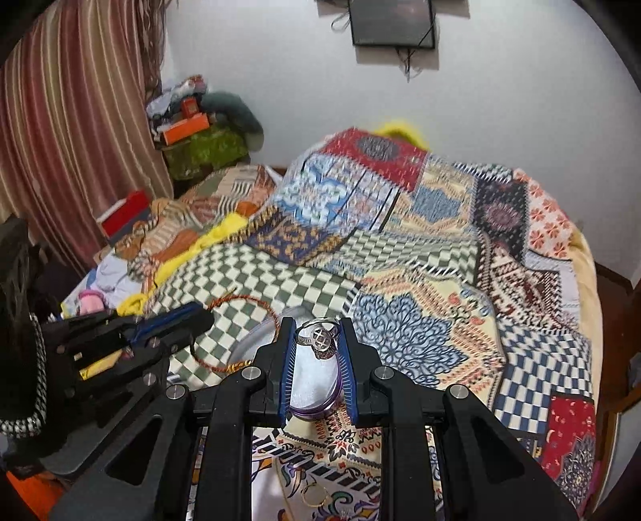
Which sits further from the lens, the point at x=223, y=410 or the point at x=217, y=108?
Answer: the point at x=217, y=108
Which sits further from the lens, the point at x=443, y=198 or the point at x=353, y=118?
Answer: the point at x=353, y=118
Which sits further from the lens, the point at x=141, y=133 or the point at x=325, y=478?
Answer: the point at x=141, y=133
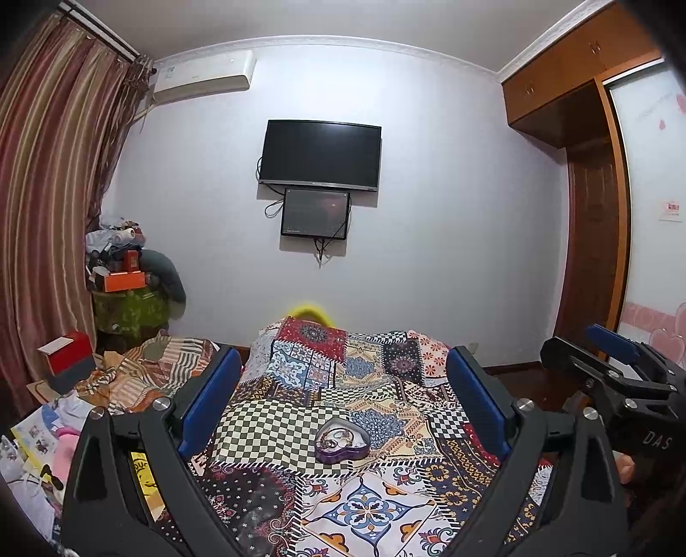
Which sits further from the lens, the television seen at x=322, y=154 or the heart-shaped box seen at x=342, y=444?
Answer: the television
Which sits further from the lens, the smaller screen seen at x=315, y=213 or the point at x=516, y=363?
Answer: the point at x=516, y=363
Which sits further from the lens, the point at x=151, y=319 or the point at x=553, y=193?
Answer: the point at x=553, y=193
